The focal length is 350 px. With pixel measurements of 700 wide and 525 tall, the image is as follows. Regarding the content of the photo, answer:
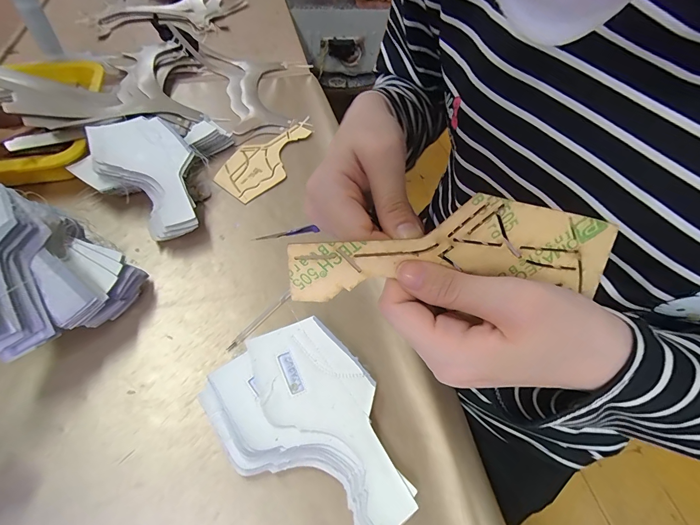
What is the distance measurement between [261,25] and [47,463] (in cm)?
83.9

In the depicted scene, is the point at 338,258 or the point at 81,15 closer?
the point at 338,258

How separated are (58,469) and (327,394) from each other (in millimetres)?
202

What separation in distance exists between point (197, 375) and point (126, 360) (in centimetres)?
6.7

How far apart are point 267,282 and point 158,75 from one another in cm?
43.4

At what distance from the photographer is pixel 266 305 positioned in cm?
34.8

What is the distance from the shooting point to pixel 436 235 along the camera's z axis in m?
0.17

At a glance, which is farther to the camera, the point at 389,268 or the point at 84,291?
the point at 84,291

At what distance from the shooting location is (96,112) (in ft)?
1.42

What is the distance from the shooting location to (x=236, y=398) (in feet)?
0.89

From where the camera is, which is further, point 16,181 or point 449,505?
point 16,181

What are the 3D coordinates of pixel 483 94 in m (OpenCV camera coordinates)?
(0.093, -0.117, 0.240)

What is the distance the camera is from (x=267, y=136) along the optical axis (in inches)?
20.04

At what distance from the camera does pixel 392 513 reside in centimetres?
23.8

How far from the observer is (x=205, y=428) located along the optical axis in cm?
28.0

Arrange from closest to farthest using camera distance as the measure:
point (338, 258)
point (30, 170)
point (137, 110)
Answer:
point (338, 258) < point (30, 170) < point (137, 110)

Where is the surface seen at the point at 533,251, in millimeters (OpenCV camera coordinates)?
(93, -6, 176)

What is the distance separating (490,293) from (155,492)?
0.27 metres

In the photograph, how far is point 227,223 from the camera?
0.41 meters

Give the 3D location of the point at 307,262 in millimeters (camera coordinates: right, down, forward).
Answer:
(-21, 0, 171)

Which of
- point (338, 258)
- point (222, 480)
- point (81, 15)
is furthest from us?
point (81, 15)

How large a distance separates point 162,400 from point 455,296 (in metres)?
0.26

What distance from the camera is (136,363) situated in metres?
0.31
